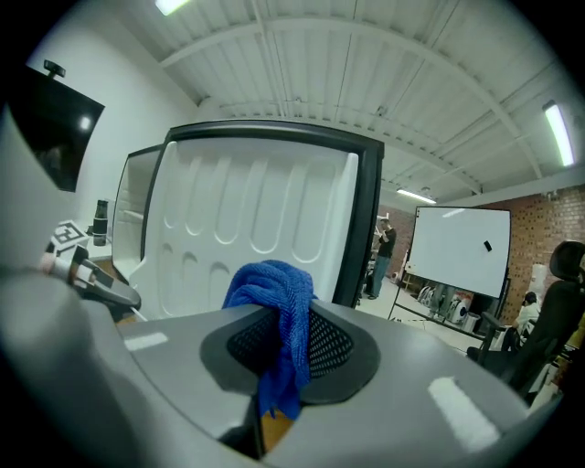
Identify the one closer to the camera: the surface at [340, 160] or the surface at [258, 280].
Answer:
the surface at [258, 280]
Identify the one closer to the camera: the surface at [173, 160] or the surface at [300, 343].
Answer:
the surface at [300, 343]
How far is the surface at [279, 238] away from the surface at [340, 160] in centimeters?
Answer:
14.1 cm
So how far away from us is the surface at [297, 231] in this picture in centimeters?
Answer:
18.6 cm
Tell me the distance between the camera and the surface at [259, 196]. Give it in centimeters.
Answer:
18.9 cm
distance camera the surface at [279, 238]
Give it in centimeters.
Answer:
18.7 cm
